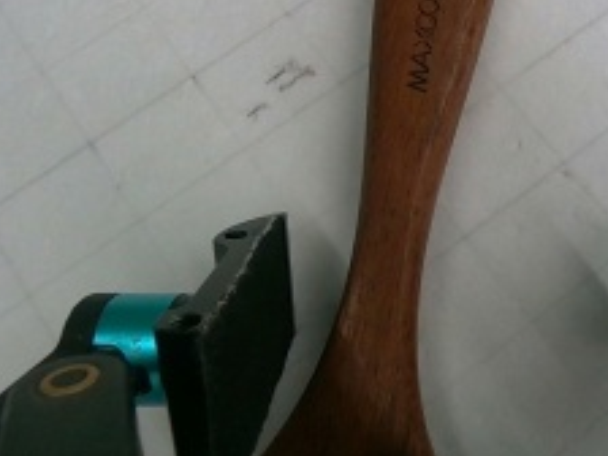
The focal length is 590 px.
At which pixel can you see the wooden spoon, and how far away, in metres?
(405,245), 0.083 metres

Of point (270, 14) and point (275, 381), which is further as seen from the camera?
point (270, 14)

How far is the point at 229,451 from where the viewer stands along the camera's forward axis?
7.0 cm

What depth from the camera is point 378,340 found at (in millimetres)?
81

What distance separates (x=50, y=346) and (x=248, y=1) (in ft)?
0.253

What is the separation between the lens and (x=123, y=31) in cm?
12.9

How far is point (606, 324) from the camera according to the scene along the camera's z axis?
0.097m

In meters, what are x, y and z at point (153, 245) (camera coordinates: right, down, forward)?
(-0.027, 0.003, 0.116)

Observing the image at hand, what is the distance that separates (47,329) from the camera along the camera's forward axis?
0.116 metres

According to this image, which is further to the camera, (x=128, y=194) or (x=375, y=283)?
(x=128, y=194)

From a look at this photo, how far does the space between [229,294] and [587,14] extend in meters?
0.092

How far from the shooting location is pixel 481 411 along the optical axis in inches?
3.87

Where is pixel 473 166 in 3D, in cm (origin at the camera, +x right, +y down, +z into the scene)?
(3.2, -1.2, 10.9)

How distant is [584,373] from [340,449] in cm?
4.7

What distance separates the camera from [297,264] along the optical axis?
4.34 inches

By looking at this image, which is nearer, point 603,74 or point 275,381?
point 275,381

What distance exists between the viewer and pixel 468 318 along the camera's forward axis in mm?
102

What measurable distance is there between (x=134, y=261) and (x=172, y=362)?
55mm
